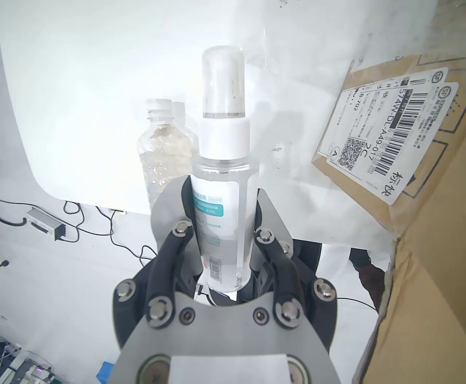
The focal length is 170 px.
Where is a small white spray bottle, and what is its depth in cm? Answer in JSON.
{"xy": [225, 175], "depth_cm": 9.0}
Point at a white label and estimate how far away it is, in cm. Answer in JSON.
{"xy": [389, 122], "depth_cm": 10.8}
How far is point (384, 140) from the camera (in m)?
0.109
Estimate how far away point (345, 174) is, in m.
0.150
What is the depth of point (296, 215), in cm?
28.4
